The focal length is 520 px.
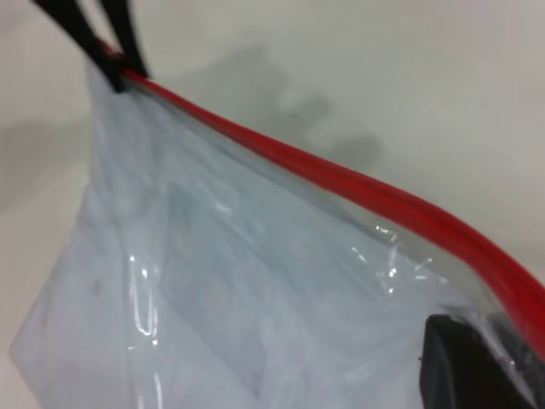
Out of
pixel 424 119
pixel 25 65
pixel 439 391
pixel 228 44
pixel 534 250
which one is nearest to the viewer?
pixel 439 391

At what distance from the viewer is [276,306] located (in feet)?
0.92

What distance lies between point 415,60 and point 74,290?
0.910ft

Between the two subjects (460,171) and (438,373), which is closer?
(438,373)

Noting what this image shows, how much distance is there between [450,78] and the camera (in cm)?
34.0

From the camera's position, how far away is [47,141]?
485 millimetres

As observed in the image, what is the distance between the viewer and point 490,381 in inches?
3.72

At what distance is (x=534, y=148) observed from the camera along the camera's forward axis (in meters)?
0.29

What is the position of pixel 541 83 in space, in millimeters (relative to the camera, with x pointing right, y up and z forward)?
(163, 75, 313)

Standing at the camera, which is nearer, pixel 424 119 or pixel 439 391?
pixel 439 391

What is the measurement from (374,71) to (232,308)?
0.650ft

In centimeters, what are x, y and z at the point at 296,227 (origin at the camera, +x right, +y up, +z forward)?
(1.6, -1.1, 29.5)

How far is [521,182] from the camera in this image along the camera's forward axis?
0.28 m

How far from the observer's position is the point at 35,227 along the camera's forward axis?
1.390ft

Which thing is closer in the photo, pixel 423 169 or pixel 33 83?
pixel 423 169

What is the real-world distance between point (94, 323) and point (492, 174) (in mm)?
249

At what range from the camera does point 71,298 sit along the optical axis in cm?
33.9

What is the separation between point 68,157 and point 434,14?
32.1 cm

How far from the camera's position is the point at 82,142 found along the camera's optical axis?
462 mm

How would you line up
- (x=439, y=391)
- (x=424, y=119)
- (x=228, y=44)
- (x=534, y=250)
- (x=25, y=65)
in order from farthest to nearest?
(x=25, y=65)
(x=228, y=44)
(x=424, y=119)
(x=534, y=250)
(x=439, y=391)

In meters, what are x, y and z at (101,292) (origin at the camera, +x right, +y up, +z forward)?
(-0.104, -0.053, 0.328)

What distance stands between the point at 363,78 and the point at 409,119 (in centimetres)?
5.5

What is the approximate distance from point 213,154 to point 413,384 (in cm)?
18.0
